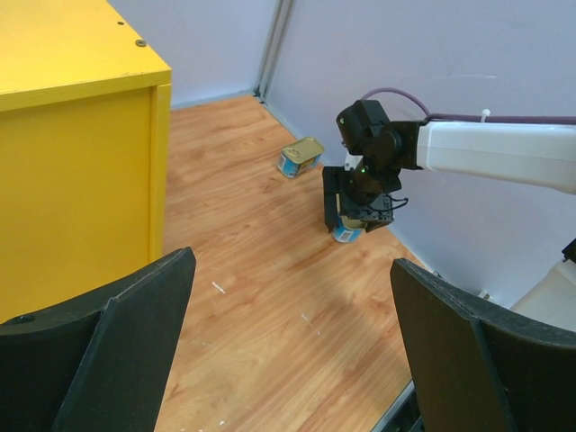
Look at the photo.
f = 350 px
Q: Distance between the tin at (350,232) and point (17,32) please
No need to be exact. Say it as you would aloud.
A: twenty-one inches
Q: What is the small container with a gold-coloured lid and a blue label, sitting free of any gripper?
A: Tin
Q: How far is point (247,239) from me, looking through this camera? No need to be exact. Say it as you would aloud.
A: twenty-four inches
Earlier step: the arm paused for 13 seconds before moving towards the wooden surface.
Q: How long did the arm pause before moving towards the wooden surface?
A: 13 seconds
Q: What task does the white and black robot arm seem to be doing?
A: It seems to be grasping a small tin on the wooden surface.
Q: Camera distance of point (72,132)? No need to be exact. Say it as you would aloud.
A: ten inches
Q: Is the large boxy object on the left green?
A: No, it is yellow.
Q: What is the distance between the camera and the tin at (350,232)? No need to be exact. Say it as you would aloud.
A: twenty-six inches
